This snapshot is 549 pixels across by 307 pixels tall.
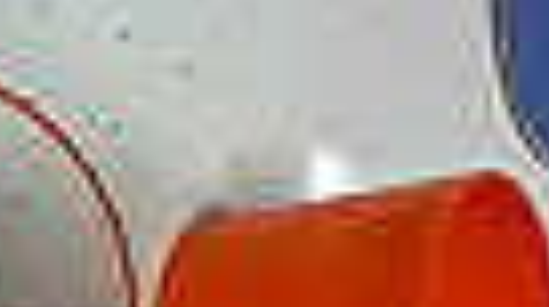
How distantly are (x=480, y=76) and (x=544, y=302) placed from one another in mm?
192

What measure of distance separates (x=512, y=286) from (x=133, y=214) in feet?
0.327

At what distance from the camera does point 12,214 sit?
0.166 m

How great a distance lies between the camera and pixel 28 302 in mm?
167

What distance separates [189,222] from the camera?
21.0 cm

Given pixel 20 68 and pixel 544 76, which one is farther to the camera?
pixel 544 76

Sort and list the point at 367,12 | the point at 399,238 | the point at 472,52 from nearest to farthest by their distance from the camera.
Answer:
the point at 399,238 < the point at 367,12 < the point at 472,52

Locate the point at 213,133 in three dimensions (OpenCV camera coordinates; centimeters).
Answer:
(-1.9, -0.6, 22.2)

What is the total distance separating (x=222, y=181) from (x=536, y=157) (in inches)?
9.55

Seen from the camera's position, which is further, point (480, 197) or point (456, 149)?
point (456, 149)

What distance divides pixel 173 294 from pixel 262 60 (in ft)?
0.287

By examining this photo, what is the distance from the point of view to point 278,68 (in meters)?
0.249

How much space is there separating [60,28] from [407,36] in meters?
0.175

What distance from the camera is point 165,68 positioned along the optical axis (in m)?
0.209

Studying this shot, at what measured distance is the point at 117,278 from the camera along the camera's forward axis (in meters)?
0.188

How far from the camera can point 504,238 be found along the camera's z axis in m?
0.194

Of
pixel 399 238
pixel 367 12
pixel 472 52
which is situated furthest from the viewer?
pixel 472 52

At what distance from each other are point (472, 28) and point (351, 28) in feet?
0.342

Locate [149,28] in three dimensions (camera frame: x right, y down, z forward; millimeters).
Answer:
(-36, -36, 206)

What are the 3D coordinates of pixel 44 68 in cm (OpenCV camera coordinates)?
(-5.7, -2.1, 17.7)

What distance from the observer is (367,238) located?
0.160 metres

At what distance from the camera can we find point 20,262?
0.166 m

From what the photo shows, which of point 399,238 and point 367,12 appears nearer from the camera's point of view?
point 399,238
